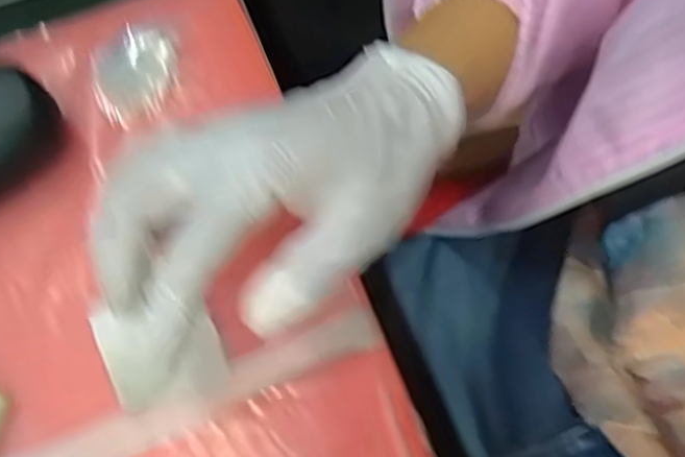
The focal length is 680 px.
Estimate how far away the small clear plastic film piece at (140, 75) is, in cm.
34.4
